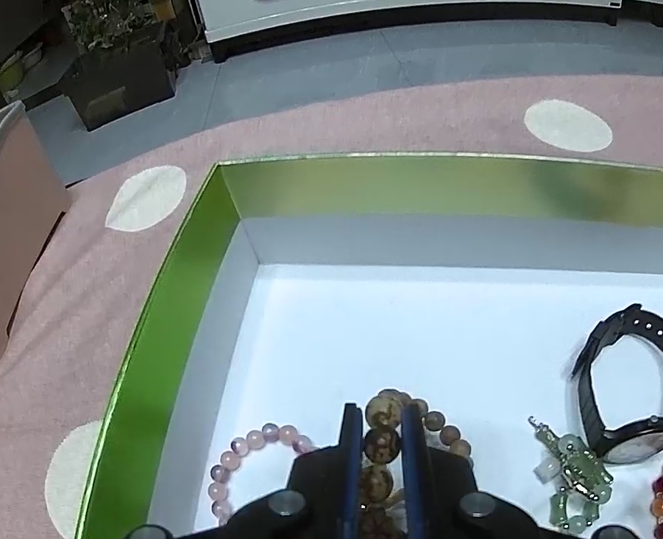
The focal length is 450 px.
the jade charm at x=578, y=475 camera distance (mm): 145
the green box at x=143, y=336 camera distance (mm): 146
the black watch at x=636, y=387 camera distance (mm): 167
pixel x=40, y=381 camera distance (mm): 227
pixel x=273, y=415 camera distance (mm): 192
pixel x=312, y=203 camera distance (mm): 207
